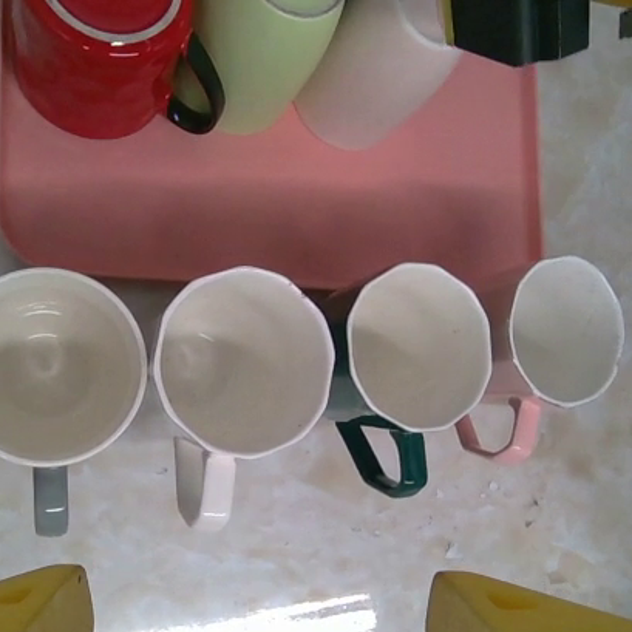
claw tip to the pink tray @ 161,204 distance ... 31.3 centimeters
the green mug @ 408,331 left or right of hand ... Right
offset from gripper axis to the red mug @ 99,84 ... 8.0 centimeters left and 7.1 centimeters up
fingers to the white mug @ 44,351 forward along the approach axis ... 23.8 centimeters
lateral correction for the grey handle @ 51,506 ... Left
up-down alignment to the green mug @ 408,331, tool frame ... 5.2 centimeters down
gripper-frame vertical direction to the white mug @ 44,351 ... Down
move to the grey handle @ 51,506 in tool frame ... 8.9 centimeters left, 9.1 centimeters down and 13.8 centimeters forward
